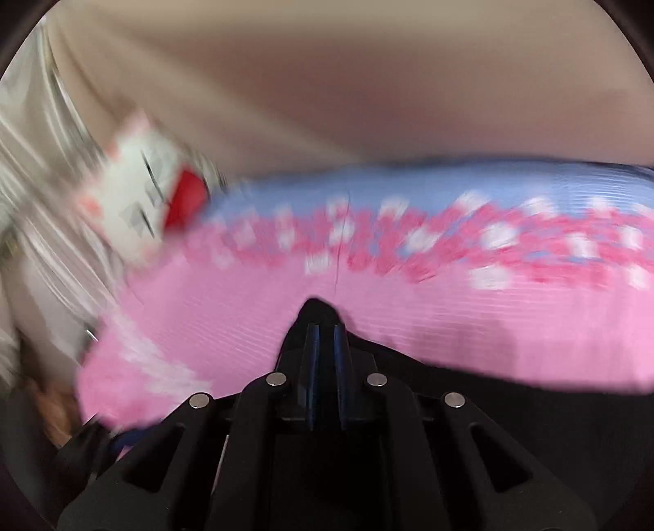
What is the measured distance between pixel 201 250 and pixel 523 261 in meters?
0.478

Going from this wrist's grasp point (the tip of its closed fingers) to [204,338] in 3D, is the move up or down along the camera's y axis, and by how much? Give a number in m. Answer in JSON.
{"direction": "down", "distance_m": 0.044}

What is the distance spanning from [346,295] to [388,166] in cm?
21.8

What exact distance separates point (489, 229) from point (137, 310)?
1.847 ft

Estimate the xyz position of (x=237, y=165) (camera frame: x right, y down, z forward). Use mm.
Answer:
(-181, -209, 467)

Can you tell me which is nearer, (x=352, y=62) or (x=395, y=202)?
(x=352, y=62)

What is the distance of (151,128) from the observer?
45.7cm

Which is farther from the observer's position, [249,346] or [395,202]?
[395,202]

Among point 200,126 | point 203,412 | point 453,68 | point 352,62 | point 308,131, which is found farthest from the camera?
point 200,126

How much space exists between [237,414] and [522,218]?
0.271 m

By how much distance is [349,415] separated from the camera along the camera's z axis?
0.212 ft

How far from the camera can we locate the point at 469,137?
222mm

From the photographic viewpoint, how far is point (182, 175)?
19.98 inches

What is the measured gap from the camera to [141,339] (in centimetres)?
30.7

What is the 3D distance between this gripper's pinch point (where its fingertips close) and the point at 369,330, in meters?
0.069

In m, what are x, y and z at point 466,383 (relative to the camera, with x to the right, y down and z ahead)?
(0.074, 0.061, 0.108)

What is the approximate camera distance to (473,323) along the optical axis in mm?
155

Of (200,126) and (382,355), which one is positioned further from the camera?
(200,126)

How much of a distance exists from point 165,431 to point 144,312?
0.419 metres

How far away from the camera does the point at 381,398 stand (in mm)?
70

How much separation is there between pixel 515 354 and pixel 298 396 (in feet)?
0.468

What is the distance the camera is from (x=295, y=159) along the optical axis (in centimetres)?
39.3

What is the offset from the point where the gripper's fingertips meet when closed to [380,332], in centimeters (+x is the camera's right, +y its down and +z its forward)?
(4.0, 1.3, 5.4)

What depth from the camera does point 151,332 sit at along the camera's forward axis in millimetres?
309

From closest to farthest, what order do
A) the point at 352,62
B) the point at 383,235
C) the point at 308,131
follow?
the point at 352,62, the point at 383,235, the point at 308,131

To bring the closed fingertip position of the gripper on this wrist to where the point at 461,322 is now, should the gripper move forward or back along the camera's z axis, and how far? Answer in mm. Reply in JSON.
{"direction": "forward", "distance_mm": 30}

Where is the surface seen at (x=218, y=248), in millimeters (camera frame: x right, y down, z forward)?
(-180, -31, 400)
